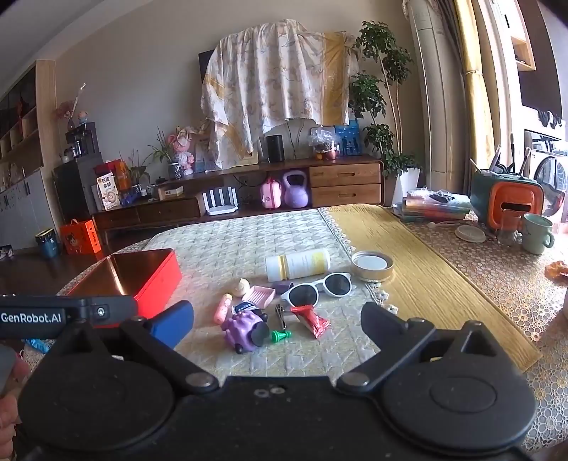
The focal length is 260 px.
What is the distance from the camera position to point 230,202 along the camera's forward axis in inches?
81.98

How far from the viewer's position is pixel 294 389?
0.177 feet

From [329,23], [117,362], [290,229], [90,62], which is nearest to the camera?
[117,362]

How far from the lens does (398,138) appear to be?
1704 millimetres

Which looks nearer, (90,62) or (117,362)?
(117,362)

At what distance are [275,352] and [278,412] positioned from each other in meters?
0.284

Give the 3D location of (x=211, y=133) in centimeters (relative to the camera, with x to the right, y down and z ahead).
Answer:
(-52.6, -84.8, 189.8)

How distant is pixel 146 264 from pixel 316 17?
2149 millimetres

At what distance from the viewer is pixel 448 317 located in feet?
1.015

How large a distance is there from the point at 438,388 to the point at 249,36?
224.7cm

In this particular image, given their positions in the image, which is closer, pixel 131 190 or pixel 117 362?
pixel 117 362

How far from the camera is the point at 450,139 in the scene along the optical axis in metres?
1.437

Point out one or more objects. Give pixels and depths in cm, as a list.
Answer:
- yellow runner (443, 284): 38.1 cm

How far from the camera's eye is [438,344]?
0.238ft

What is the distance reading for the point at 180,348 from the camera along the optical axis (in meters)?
0.329

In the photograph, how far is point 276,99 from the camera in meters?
1.767

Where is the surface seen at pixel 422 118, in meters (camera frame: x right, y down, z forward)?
(1.087, -0.935, 1.622)

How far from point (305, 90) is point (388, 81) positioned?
0.621 metres
